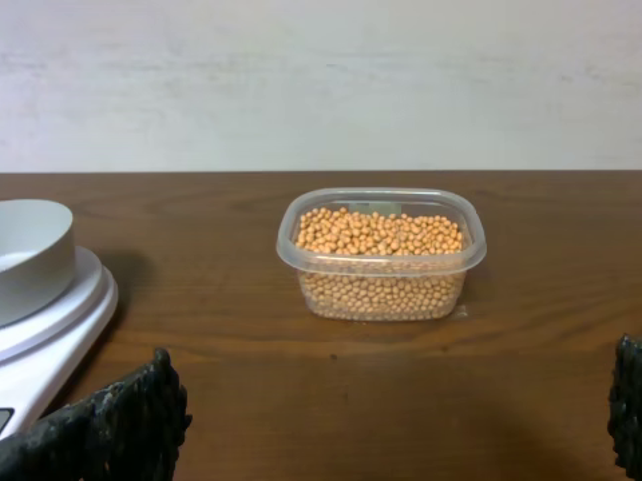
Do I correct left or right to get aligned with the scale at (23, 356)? It's left for the scale at (23, 356).
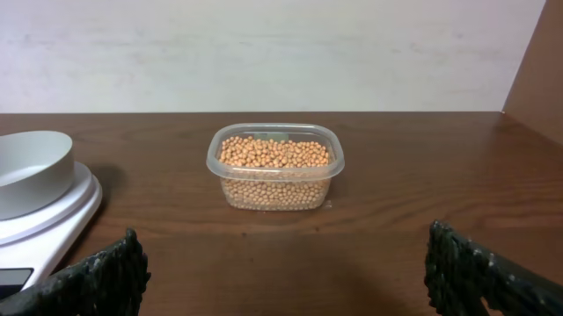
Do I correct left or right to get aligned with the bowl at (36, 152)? It's left for the bowl at (36, 152).
